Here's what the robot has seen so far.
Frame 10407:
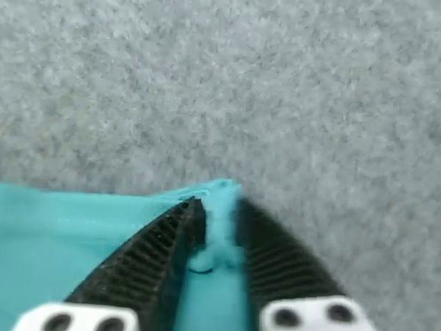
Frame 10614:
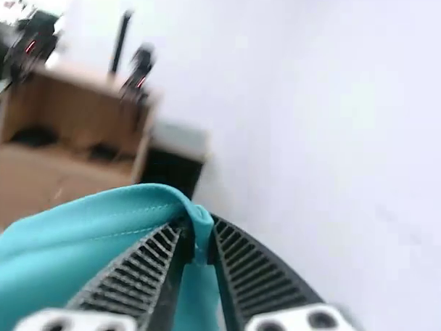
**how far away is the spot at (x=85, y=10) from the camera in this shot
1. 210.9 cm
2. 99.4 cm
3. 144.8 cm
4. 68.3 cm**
3

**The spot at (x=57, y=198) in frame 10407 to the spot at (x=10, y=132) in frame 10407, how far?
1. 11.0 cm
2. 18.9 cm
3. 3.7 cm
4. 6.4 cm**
3

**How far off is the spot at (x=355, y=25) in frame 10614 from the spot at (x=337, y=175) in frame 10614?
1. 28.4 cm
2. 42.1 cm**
2

